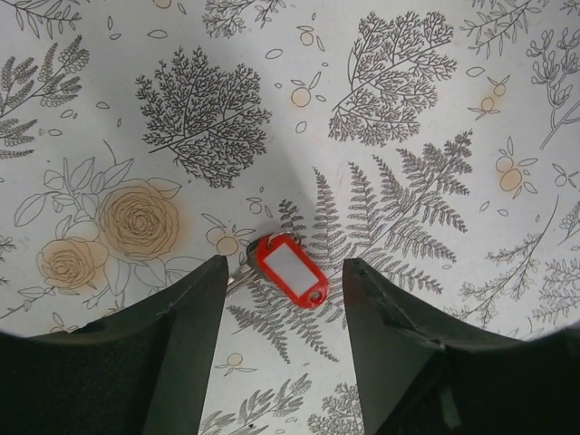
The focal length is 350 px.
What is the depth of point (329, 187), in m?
0.18
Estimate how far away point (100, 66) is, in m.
0.15
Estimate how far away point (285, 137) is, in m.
0.17
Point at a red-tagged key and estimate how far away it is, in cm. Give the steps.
Pixel: (291, 269)
Opposite edges: (275, 284), (308, 256)
Size in pixels = sqrt((308 - 275)^2 + (284 - 256)^2) = 43 px
Real size ≈ 2.3 cm
Distance = focal length * real size / size in pixels = 350 * 2.3 / 43 = 18.7 cm
